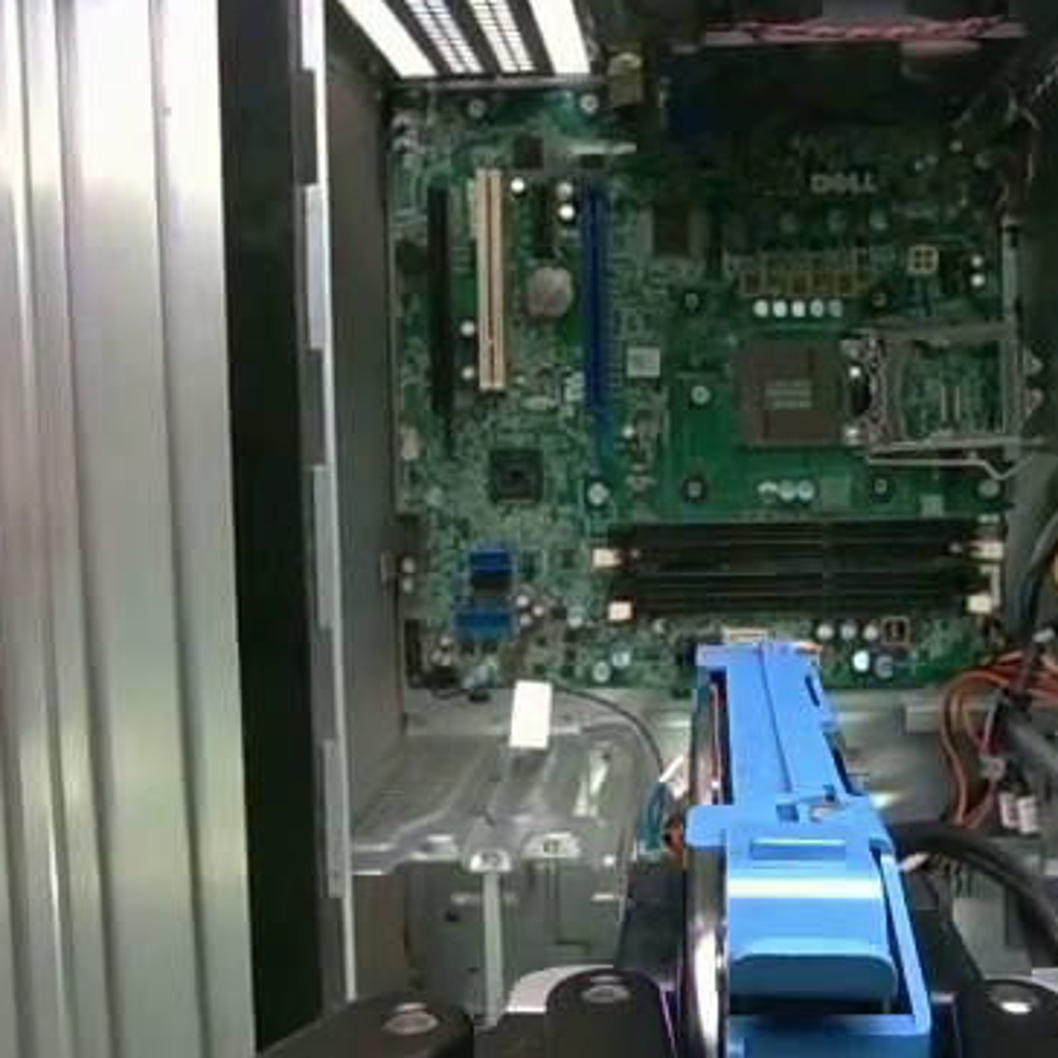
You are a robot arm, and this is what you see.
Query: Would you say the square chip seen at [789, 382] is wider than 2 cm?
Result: Yes
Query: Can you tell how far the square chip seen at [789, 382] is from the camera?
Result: 46 cm
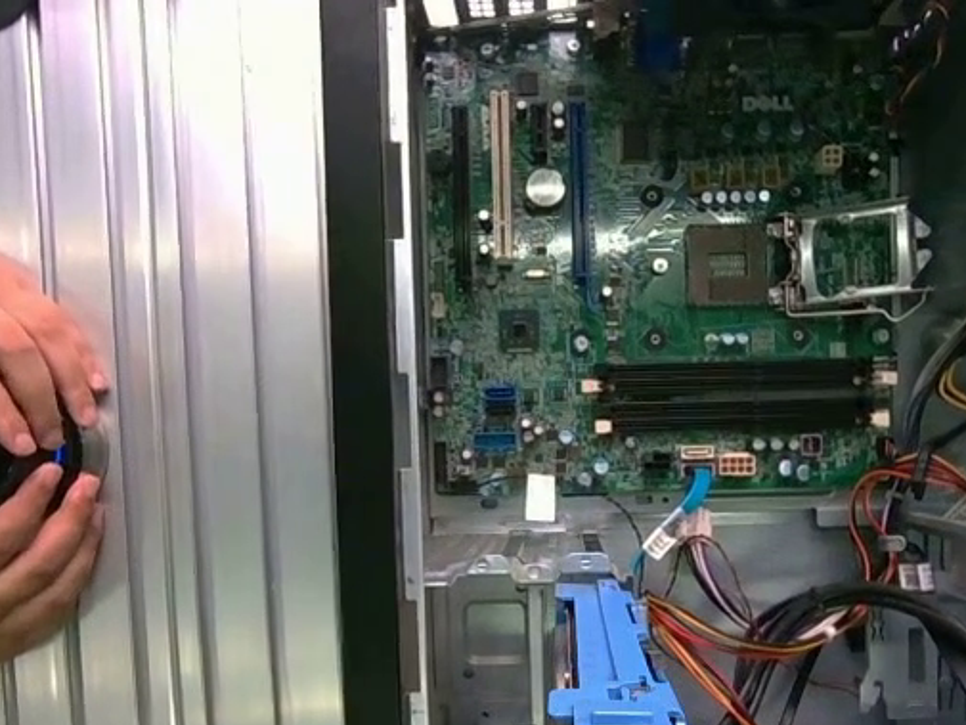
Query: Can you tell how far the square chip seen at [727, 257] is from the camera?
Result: 40 cm
